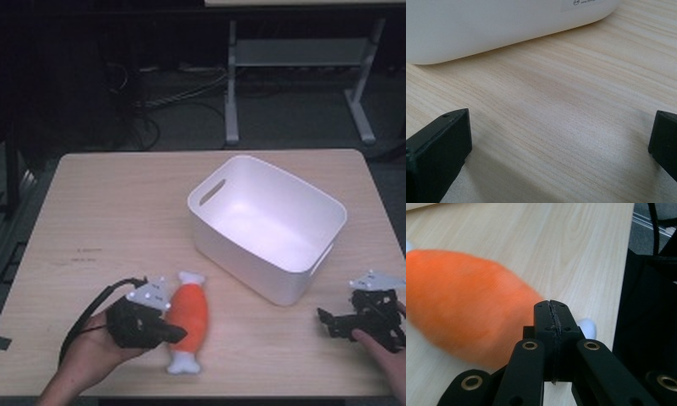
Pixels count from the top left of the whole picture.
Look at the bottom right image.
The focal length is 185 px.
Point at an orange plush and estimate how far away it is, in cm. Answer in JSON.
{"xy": [463, 308], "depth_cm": 13.2}
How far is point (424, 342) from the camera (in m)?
0.151
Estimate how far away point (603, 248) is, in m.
0.220
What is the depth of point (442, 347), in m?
0.139
